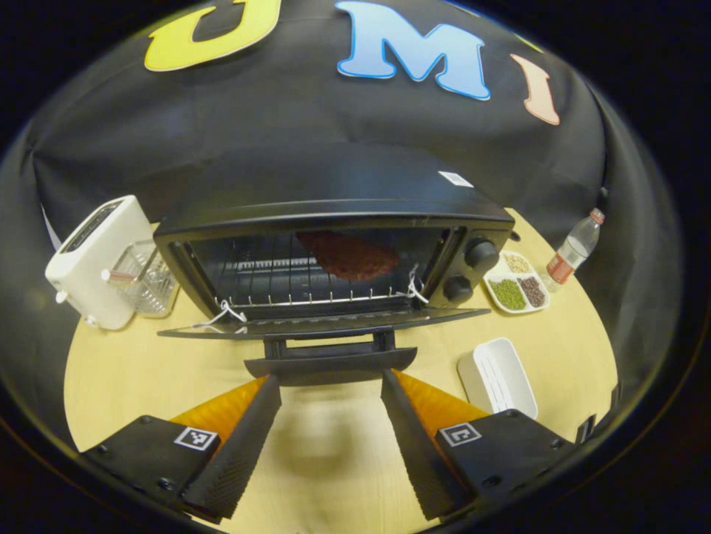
please estimate depth for pixel (400, 121)
1: 27 cm
2: 11 cm
3: 42 cm
4: 17 cm
-> 3
Pick the nearer of pixel (525, 251) and pixel (184, 388).
1: pixel (184, 388)
2: pixel (525, 251)
-> 1
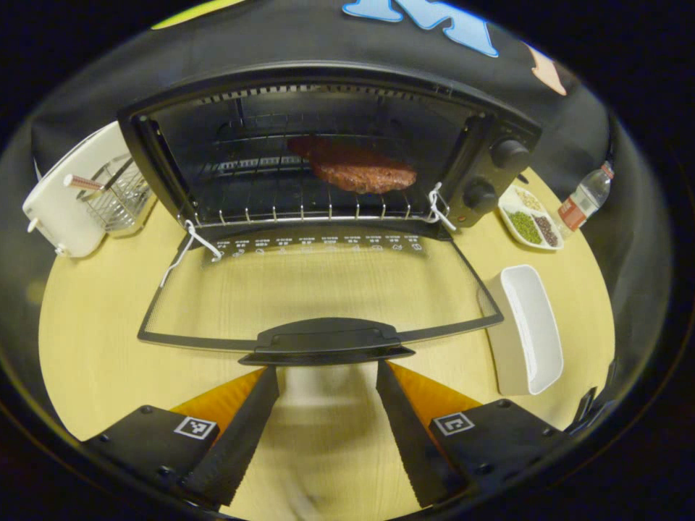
please estimate depth for pixel (426, 268)
1: 102 cm
2: 24 cm
3: 12 cm
4: 50 cm
-> 2
Pick the nearer of pixel (249, 233) and pixel (481, 150).
1: pixel (249, 233)
2: pixel (481, 150)
-> 2
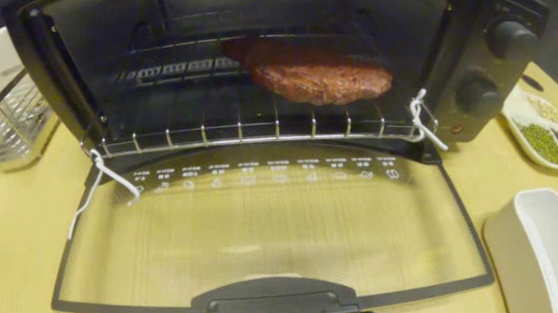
please estimate depth for pixel (359, 96)
1: 88 cm
2: 19 cm
3: 41 cm
4: 189 cm
-> 2
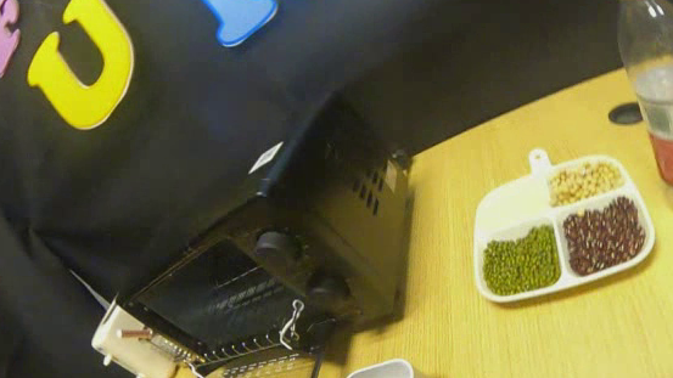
please estimate depth for the oven located at (297, 247)
1: 31 cm
2: 15 cm
-> 1
